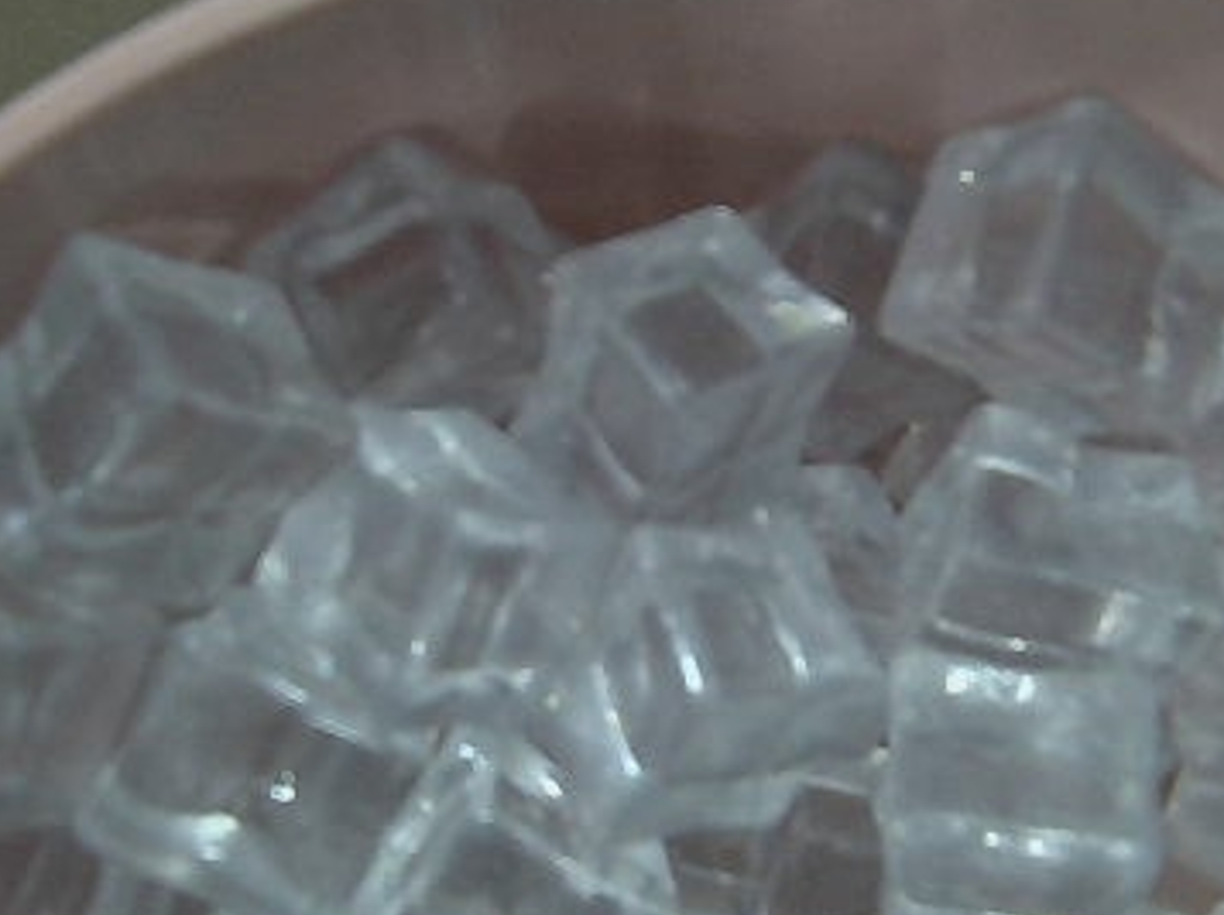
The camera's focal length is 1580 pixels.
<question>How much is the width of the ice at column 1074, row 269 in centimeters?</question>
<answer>3.1cm</answer>
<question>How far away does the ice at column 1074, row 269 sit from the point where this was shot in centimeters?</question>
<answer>14.5cm</answer>
